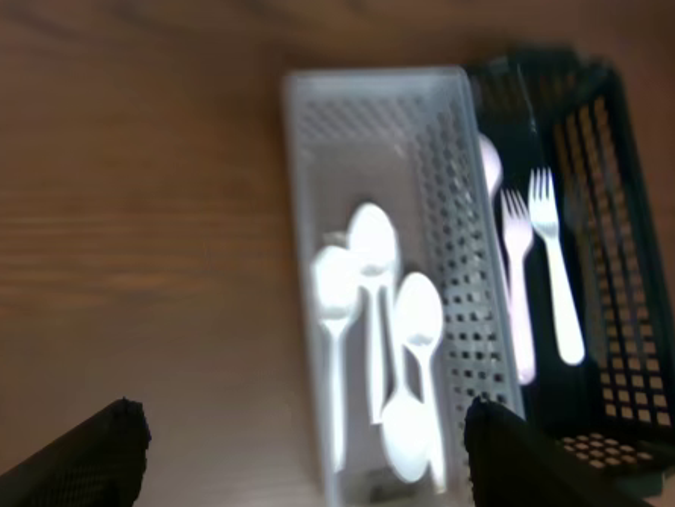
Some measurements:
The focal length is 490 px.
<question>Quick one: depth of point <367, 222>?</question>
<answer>387 mm</answer>
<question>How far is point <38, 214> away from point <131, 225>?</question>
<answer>70 mm</answer>
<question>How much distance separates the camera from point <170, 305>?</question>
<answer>369 mm</answer>
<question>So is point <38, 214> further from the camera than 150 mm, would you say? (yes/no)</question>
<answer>Yes</answer>
